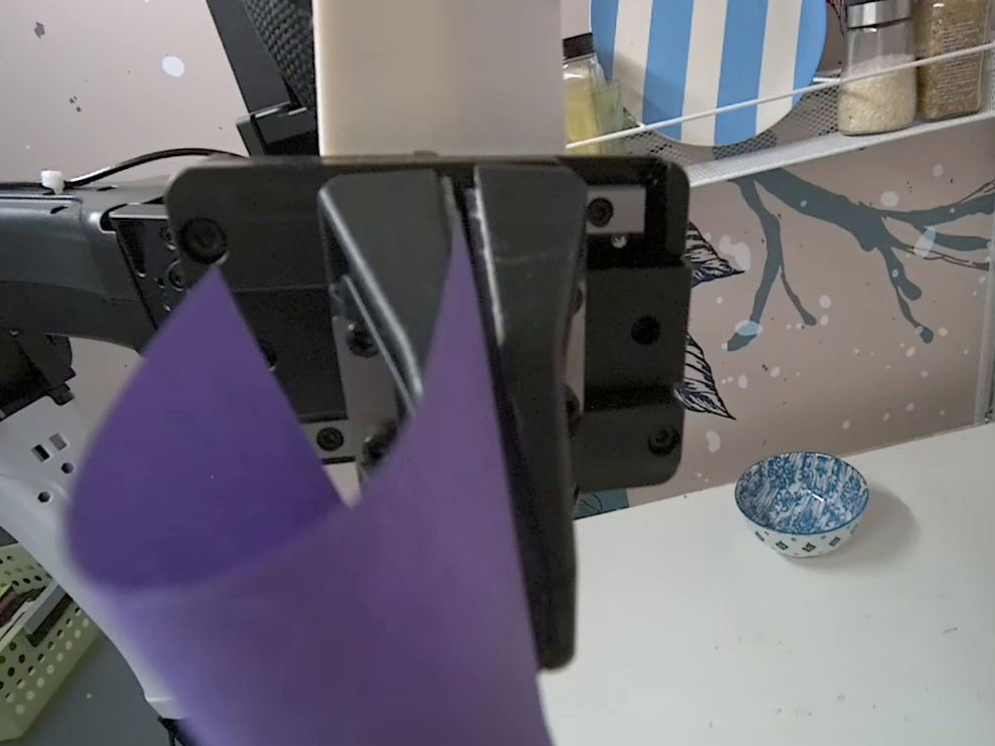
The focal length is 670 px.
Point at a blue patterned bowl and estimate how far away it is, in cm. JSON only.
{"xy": [800, 492], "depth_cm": 67.6}
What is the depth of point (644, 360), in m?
0.152
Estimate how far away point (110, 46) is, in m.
0.557
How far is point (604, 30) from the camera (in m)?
0.571
